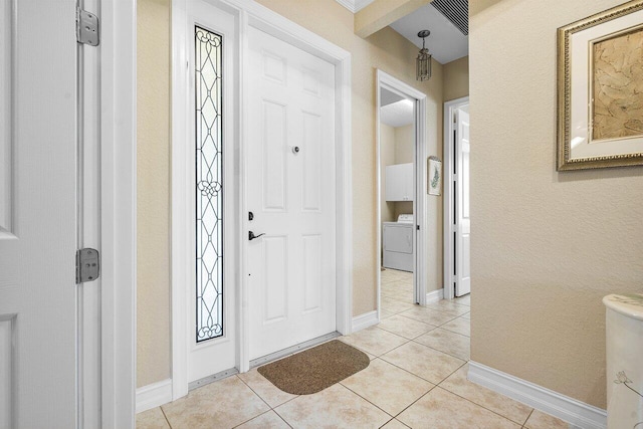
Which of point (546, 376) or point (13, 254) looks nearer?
point (13, 254)

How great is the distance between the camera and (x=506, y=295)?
1766mm

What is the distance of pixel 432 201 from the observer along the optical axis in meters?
3.53

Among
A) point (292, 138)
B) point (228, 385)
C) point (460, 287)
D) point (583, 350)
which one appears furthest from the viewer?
point (460, 287)

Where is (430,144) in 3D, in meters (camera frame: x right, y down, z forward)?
(1.25, -0.81, 3.50)

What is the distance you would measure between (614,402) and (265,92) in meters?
2.40

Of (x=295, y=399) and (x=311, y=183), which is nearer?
(x=295, y=399)

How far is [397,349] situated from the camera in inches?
91.7

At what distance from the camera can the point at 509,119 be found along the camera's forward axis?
1.75 m

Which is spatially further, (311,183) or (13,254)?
(311,183)

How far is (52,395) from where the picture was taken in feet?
2.63

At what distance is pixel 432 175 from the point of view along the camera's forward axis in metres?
3.48

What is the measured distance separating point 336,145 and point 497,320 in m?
1.72

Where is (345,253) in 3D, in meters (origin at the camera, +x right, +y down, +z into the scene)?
(0.20, 0.33, 2.57)

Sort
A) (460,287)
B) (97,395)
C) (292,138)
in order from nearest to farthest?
(97,395)
(292,138)
(460,287)

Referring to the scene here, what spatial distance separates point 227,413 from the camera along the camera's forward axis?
1580 mm

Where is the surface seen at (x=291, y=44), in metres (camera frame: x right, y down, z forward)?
(-0.23, -1.29, 2.32)

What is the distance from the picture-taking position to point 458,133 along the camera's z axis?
3.71m

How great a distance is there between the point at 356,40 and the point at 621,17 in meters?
1.78

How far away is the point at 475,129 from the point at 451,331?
1.77 metres

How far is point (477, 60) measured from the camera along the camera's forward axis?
188 centimetres

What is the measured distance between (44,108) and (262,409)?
1.60 m

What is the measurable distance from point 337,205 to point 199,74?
4.56ft
